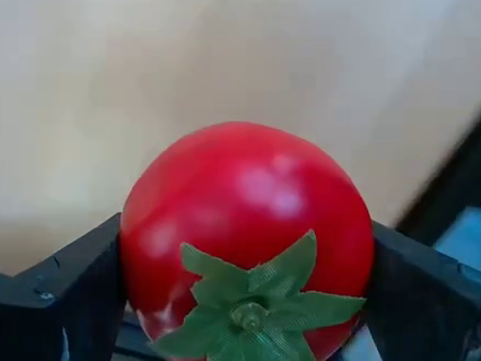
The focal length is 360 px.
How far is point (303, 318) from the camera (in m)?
0.073
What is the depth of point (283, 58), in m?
0.169
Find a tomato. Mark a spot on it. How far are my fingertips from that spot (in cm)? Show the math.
Where the fingertips would meet: at (229, 230), depth ≈ 11.0 cm
Tomato: at (243, 187), depth ≈ 7.3 cm
Forward = object depth - fingertip depth = 7.3 - 11.0 = -3.7 cm
Right of the fingertips ≈ -0.1 cm
Down from the fingertips ≈ -1.5 cm
Total distance = sqrt(forward^2 + right^2 + down^2) = sqrt((-3.7)^2 + (-0.1)^2 + (-1.5)^2) = 4.0 cm
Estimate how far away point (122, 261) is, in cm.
8.7
